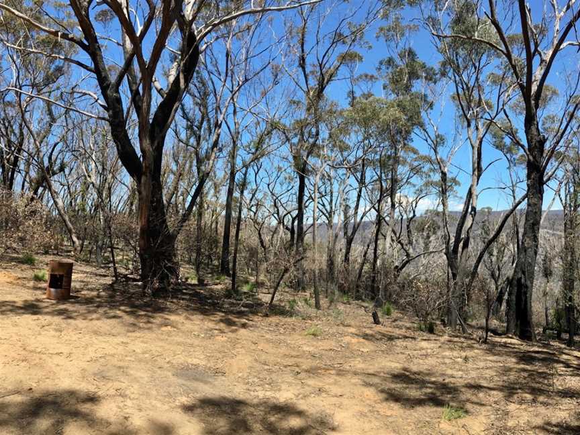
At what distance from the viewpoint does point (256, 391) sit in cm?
422

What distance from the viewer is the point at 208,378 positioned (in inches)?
171

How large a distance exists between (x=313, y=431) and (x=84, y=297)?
17.7ft

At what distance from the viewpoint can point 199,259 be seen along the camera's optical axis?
1188 cm

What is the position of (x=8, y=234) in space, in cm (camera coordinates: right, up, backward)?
(-682, -41, -980)

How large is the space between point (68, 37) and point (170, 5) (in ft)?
8.88

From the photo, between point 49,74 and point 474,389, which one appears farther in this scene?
point 49,74

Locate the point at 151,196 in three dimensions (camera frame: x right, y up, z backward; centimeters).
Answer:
(-279, 43, -816)

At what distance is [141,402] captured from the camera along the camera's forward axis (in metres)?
3.43

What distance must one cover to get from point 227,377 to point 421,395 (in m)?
2.14

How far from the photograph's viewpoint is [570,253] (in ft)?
38.5

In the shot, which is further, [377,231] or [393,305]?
[377,231]

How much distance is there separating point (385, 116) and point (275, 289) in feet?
19.3

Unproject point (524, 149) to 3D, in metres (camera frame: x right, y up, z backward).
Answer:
(5.07, 1.47, -8.75)

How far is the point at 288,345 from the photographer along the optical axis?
643cm

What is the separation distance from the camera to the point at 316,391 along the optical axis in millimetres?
4328

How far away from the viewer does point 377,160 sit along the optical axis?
60.3 ft

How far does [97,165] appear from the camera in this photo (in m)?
13.9

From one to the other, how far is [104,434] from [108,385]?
32.4 inches

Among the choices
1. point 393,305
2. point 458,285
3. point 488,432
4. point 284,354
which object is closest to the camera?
point 488,432

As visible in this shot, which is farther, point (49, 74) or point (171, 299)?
point (49, 74)

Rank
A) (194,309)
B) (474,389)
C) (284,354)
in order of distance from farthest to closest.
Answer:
1. (194,309)
2. (284,354)
3. (474,389)

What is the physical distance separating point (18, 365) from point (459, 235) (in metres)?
12.0
